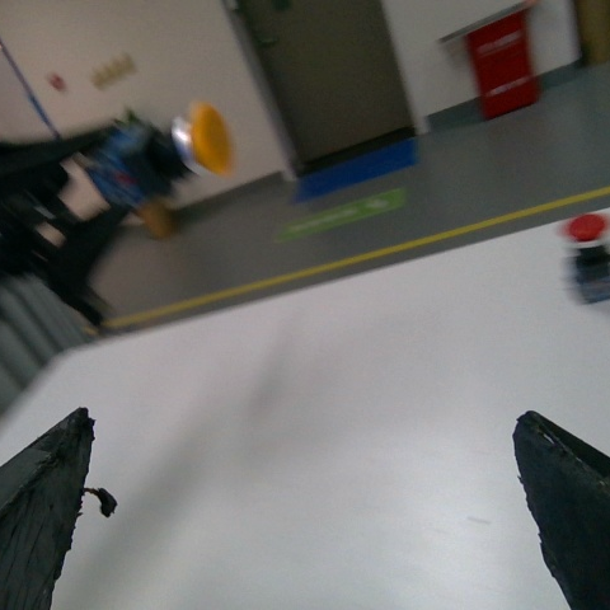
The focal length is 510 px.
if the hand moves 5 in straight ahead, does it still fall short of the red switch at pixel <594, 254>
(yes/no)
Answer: Yes
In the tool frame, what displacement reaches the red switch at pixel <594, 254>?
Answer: 11.2 in right, 4.1 in down, 12.7 in forward
